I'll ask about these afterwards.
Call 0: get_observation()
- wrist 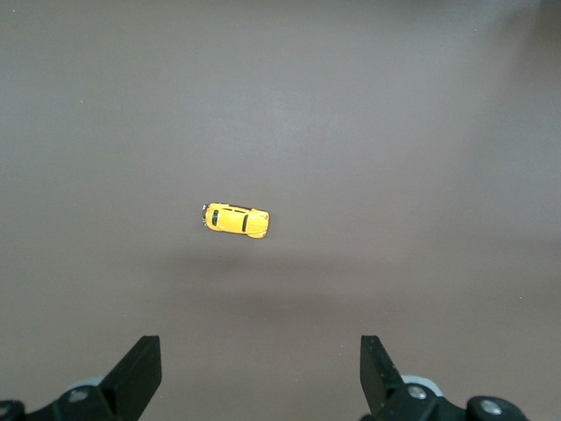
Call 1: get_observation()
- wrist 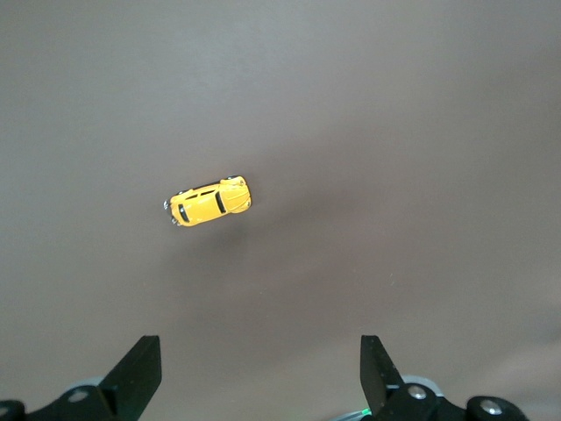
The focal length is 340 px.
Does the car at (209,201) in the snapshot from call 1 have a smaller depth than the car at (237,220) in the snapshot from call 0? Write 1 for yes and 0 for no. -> 1
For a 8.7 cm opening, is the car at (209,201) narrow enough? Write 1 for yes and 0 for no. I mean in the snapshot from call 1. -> 1
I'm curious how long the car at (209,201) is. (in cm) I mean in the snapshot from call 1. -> 11.0 cm
